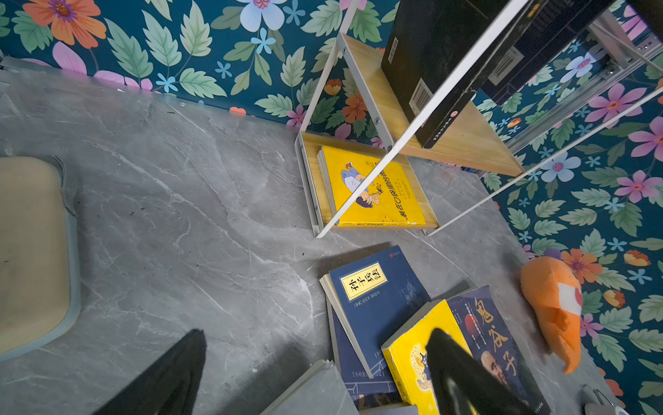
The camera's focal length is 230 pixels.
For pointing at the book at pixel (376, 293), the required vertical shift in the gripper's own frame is down.
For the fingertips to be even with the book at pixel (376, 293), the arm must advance 20.1 cm.
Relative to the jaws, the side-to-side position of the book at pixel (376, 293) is 9.3 cm right.
